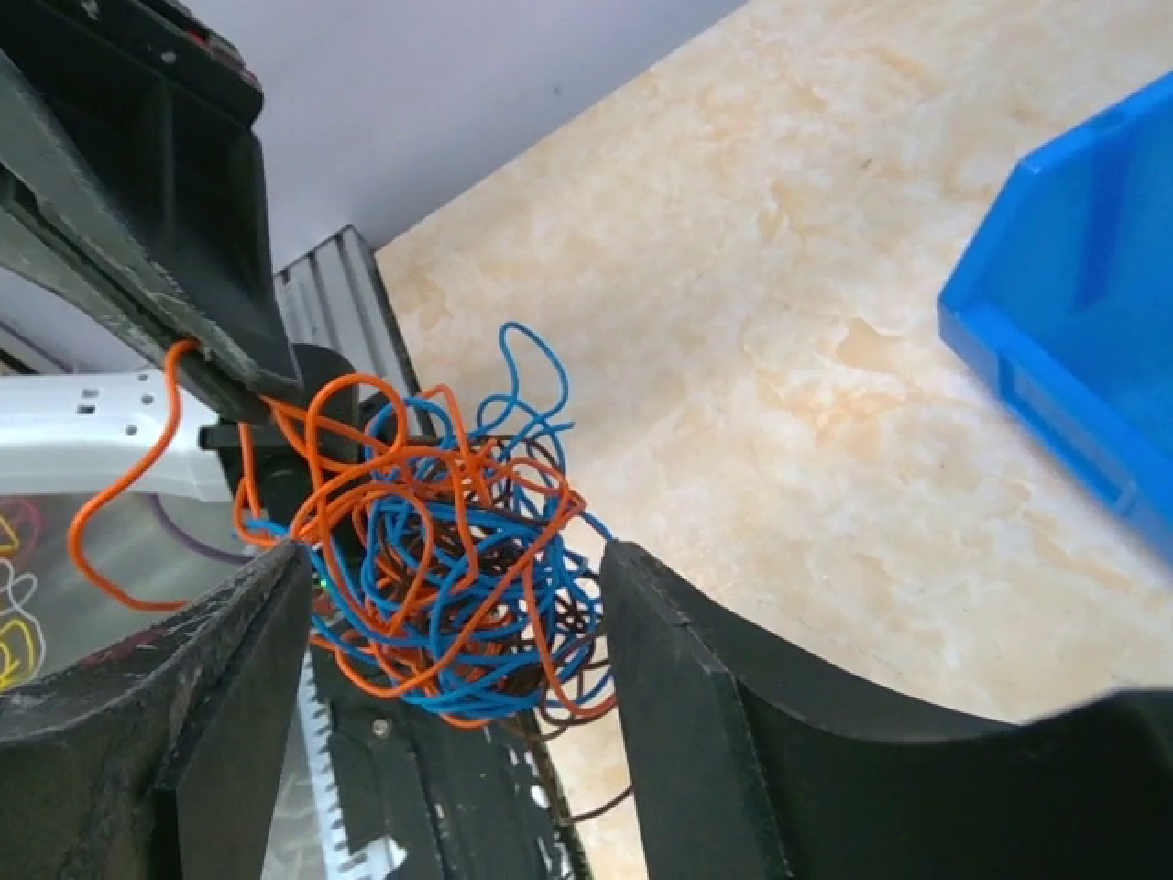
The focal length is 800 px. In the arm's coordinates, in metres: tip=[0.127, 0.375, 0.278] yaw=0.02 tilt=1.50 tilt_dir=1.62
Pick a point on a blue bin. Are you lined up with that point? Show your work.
Blue bin: at (1098, 301)
Going straight down, the gripper lands at: (738, 812)
Offset right in the image ≈ 0.209 m
Offset up in the image ≈ 0.198 m
Image right, in the arm's axes = (cos(yaw), sin(yaw)) = (cos(0.02), sin(0.02)) = (1.000, 0.020)
Image up, in the arm's axes = (-sin(yaw), cos(yaw)) = (-0.020, 1.000)
Move = offset right × image right + offset up × image up = 0.209 × (1.000, 0.020) + 0.198 × (-0.020, 1.000) = (0.205, 0.202) m
Goal = tip + move = (0.127, 0.375) + (0.205, 0.202) = (0.332, 0.577) m
Length of the move = √(0.205² + 0.202²) = 0.288 m
Lined up (within 0.02 m)? 0.288 ≥ 0.02, so no
